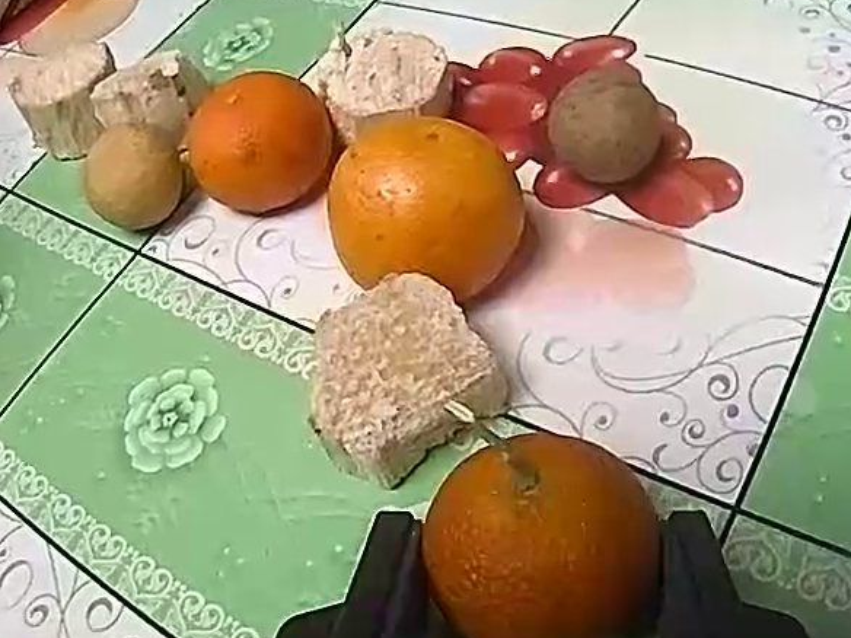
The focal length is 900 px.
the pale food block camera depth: 13.3 cm.
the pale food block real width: 2.8 cm.
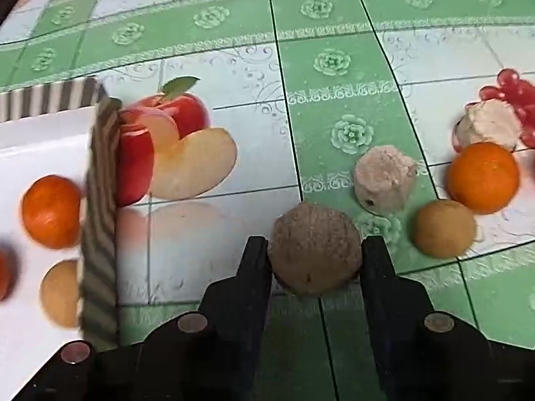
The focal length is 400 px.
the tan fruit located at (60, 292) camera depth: 11.5 cm.
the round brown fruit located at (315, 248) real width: 2.6 cm.
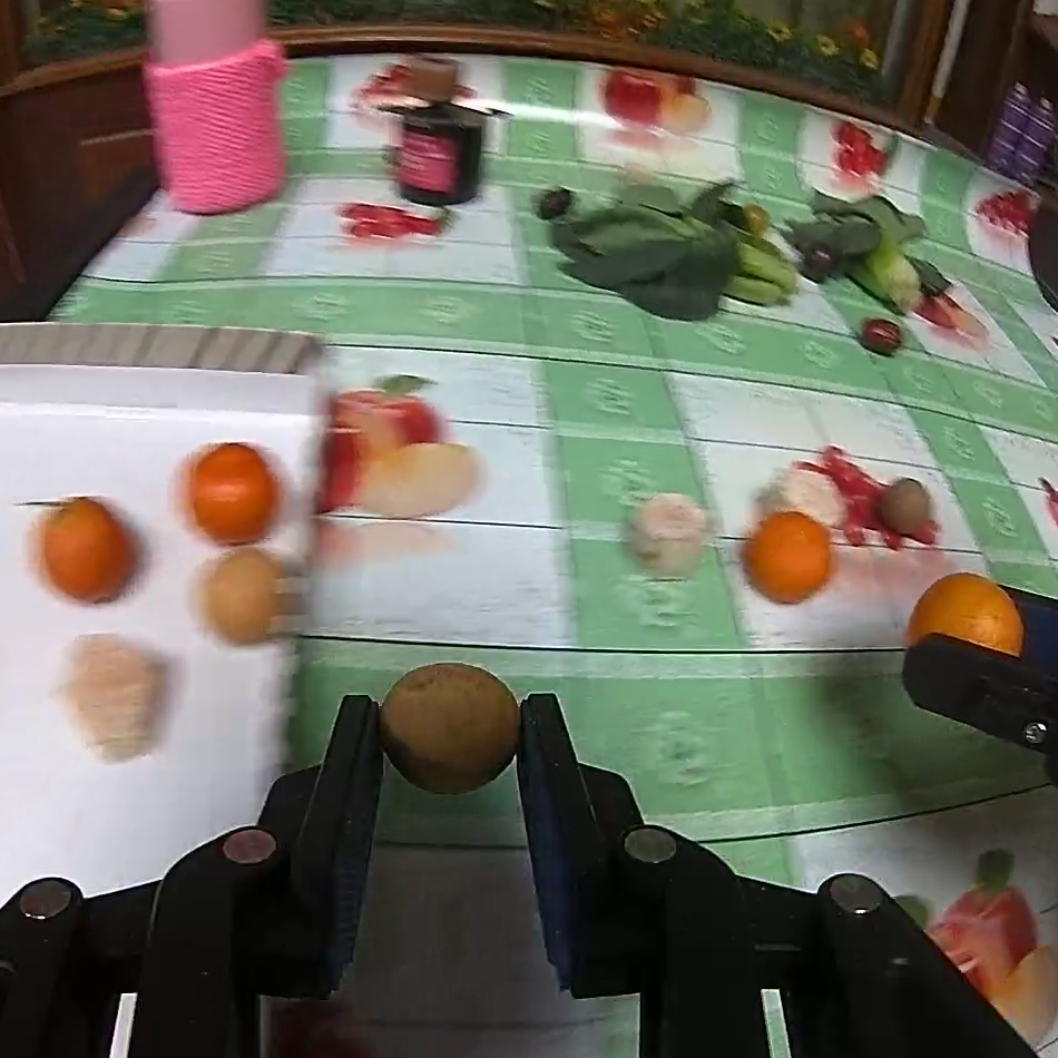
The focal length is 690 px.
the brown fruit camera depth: 17.3 cm.
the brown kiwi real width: 2.3 cm.
